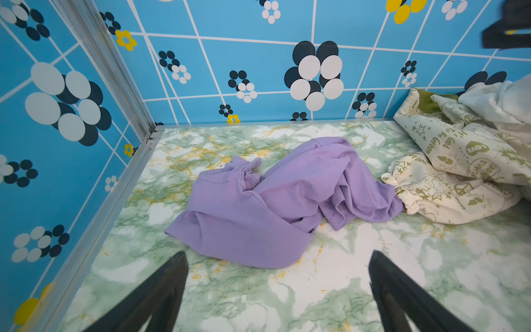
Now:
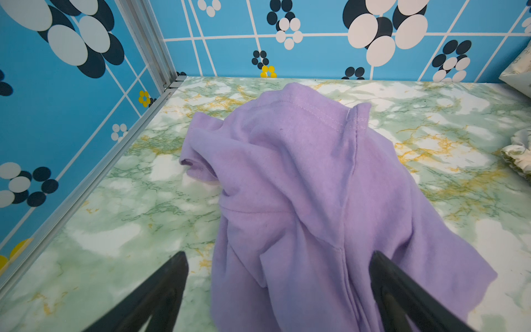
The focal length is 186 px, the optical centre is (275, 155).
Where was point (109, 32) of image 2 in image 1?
[100, 106]
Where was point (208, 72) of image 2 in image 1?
[183, 121]
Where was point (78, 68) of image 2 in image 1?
[79, 142]
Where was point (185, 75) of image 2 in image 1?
[162, 124]
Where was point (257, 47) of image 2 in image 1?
[222, 102]
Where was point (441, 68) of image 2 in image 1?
[359, 110]
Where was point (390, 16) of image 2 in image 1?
[317, 80]
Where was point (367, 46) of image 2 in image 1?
[305, 99]
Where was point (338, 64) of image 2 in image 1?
[286, 110]
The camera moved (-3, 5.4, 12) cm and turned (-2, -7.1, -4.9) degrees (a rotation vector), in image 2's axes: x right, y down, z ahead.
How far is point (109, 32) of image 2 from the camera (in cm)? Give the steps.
Same point in image 1: (100, 106)
Lens distortion: small, but non-square pixels can throw off triangulation
Estimated depth ≈ 31.8 cm
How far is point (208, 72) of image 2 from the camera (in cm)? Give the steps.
Same point in image 1: (183, 121)
Lens distortion: small, but non-square pixels can throw off triangulation
Estimated depth ≈ 45.2 cm
